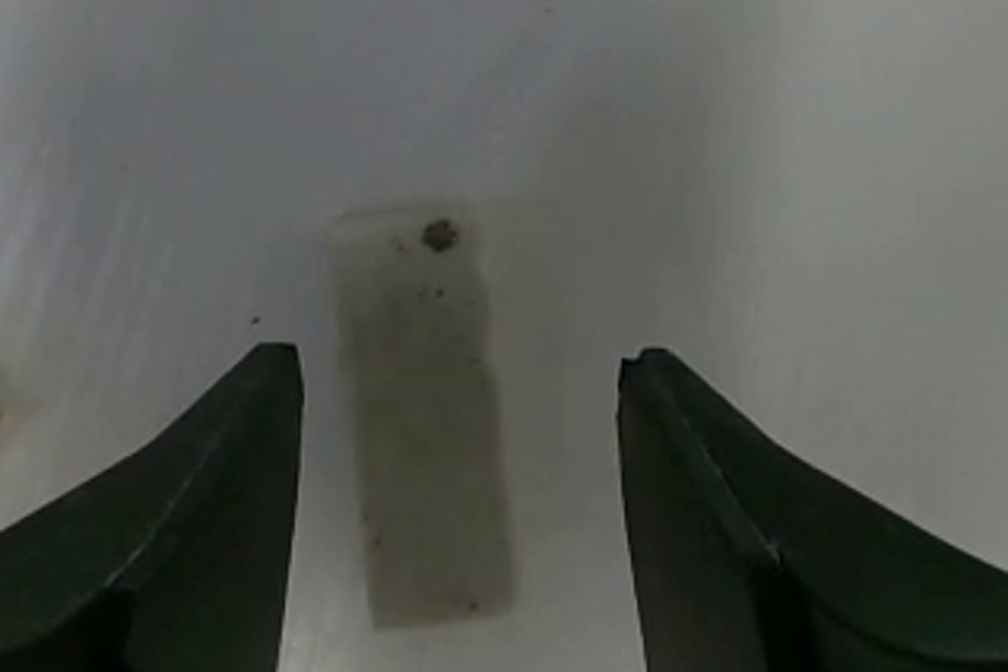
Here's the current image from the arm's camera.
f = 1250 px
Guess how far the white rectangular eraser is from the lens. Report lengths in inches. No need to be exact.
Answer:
6
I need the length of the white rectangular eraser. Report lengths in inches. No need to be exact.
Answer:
2
